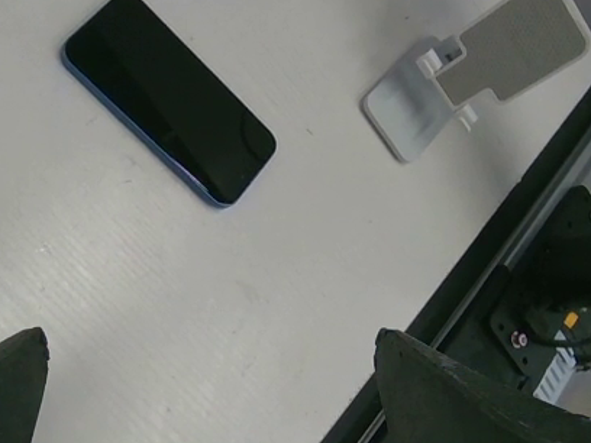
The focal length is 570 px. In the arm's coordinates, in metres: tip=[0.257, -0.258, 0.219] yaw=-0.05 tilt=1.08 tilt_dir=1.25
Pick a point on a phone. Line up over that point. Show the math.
Phone: pixel (123, 54)
Spot straight below the gripper: (58, 347)
Error right in the image ≈ 0.031 m
Error up in the image ≈ 0.185 m
Image right, in the arm's axes = (cos(yaw), sin(yaw)) = (cos(-0.05), sin(-0.05)) = (0.999, -0.050)
Image up, in the arm's axes = (-sin(yaw), cos(yaw)) = (0.050, 0.999)
Move = error right × image right + error up × image up = 0.031 × (0.999, -0.050) + 0.185 × (0.050, 0.999) = (0.040, 0.183) m
New position = tip + move = (0.257, -0.258) + (0.040, 0.183) = (0.297, -0.075) m
Distance to move = √(0.040² + 0.183²) = 0.187 m
Lined up before the move (within 0.02 m)? 0.187 ≥ 0.02, so no
